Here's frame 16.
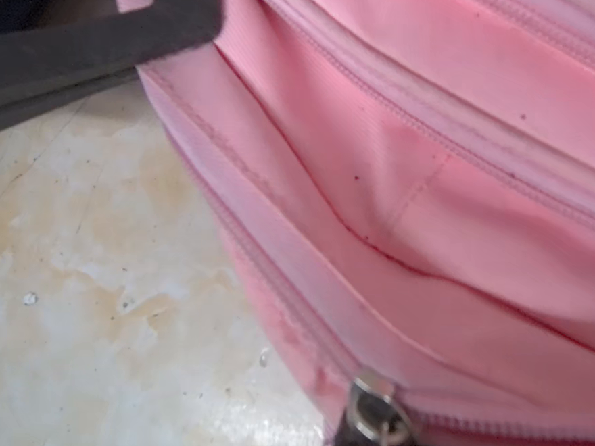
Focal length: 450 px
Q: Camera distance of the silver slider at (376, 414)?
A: 3.4 inches
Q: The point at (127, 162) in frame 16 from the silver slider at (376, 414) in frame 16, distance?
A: 6.5 inches
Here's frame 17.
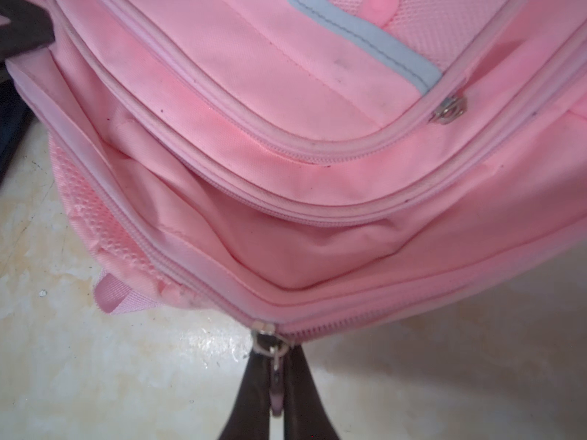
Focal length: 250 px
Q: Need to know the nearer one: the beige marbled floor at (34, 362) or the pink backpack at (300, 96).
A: The pink backpack
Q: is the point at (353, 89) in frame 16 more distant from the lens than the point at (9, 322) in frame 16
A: No
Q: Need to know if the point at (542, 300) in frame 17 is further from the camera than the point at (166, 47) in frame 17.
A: Yes
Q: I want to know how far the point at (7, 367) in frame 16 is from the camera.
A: 8.8 inches
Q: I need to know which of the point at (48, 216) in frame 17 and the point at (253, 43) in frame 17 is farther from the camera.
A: The point at (48, 216) in frame 17
